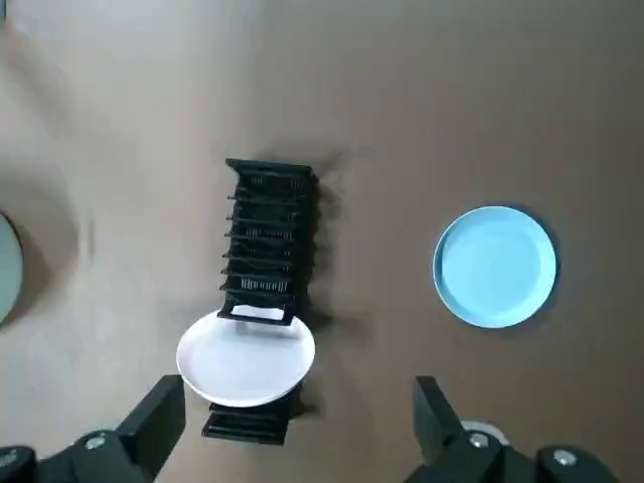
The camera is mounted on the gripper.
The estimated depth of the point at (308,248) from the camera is 24 in.
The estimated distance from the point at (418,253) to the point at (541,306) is 8 in.
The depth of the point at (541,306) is 24 in.
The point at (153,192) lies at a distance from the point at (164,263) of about 5 in.
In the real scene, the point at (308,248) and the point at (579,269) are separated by 17 in, point to point.
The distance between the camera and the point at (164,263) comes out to 25 in.
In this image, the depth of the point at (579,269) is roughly 24 in.
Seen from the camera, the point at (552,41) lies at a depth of 23 in.
